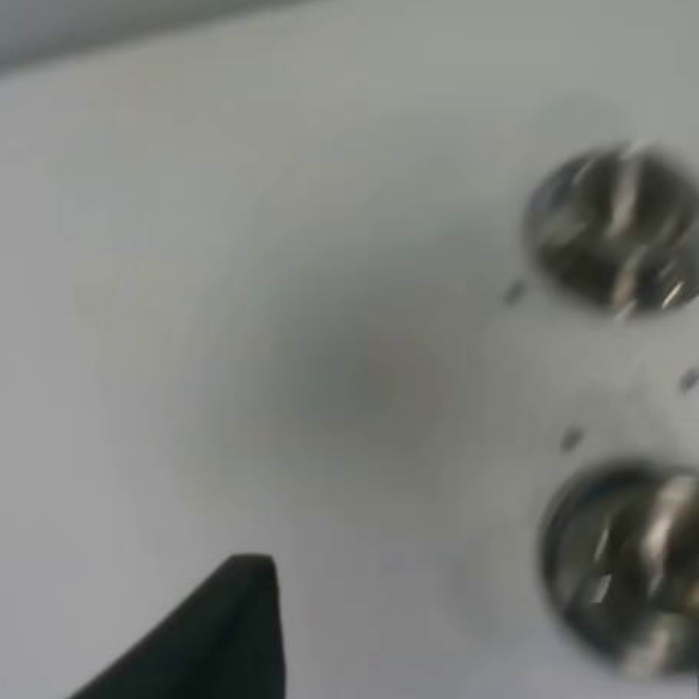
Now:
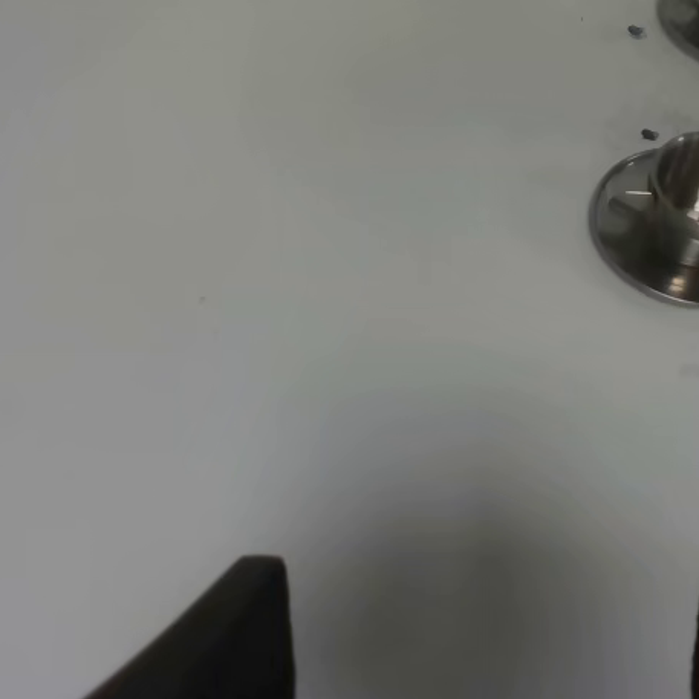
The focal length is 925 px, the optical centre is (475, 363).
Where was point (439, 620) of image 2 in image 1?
out of view
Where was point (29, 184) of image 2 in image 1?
out of view
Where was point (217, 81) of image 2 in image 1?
[107, 501]
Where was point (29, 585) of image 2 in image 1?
out of view
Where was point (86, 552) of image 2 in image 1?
out of view
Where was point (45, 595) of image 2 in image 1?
out of view
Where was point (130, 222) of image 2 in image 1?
out of view
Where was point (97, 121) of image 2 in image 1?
out of view
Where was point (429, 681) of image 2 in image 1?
out of view
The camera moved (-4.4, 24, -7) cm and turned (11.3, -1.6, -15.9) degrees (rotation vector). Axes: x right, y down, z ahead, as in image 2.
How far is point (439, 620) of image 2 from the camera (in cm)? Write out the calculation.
Same point in image 1: out of view, so can't triangulate
Estimated depth ≈ 34.3 cm
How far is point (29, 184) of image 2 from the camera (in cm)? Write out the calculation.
Same point in image 1: out of view, so can't triangulate
Estimated depth ≈ 43.0 cm
